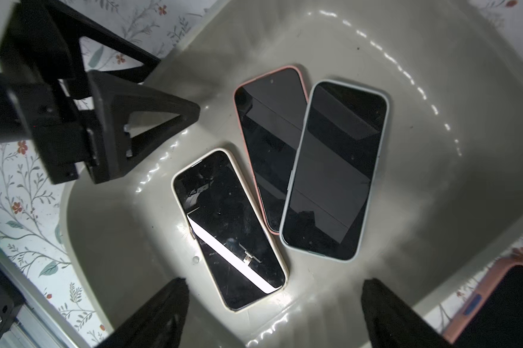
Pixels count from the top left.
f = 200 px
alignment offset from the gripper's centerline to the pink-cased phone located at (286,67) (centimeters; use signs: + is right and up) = [0.7, 8.8]
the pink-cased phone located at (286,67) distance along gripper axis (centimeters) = 15.6
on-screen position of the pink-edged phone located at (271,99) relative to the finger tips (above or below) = above
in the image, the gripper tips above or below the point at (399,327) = above
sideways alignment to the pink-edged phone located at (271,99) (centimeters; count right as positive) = -0.8
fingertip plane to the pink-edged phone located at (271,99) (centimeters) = 14.7
